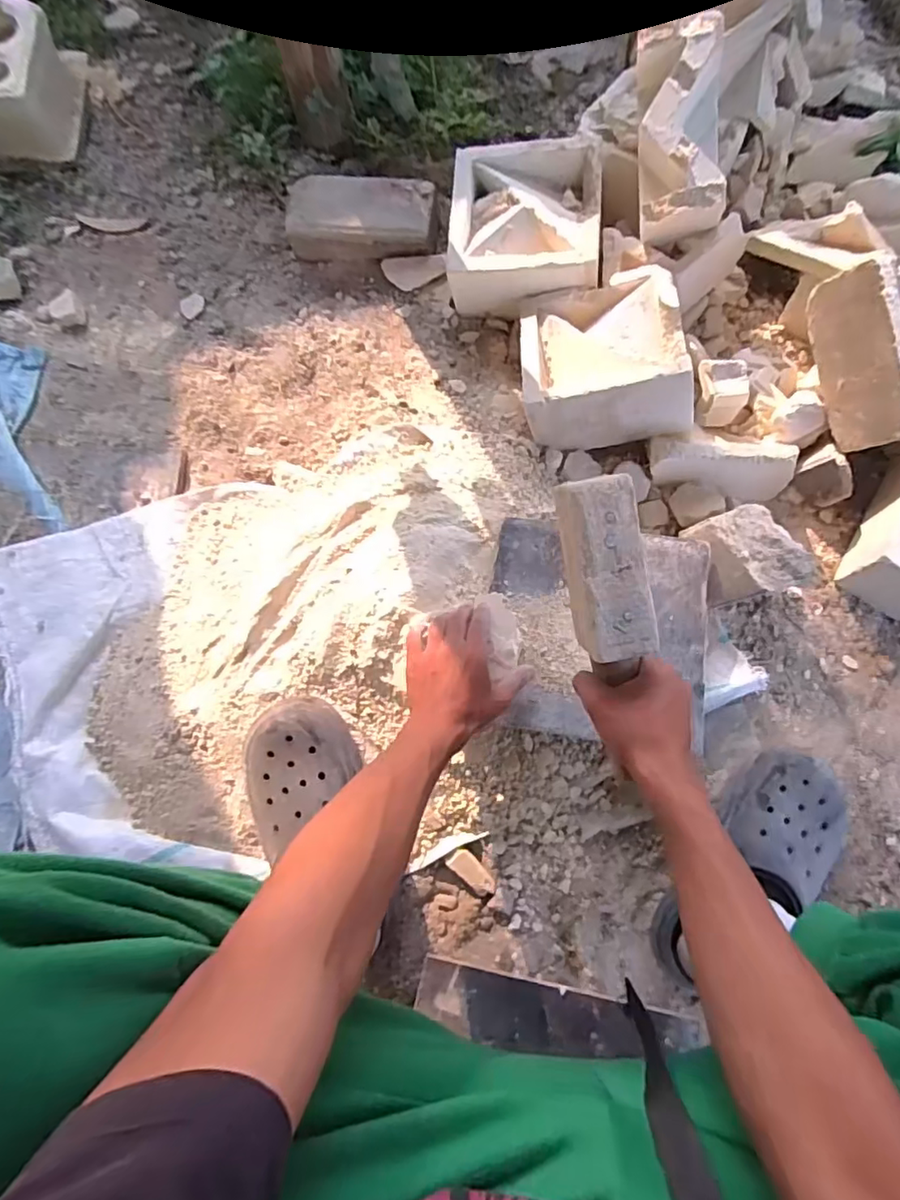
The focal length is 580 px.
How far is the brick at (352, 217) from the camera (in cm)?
86.2
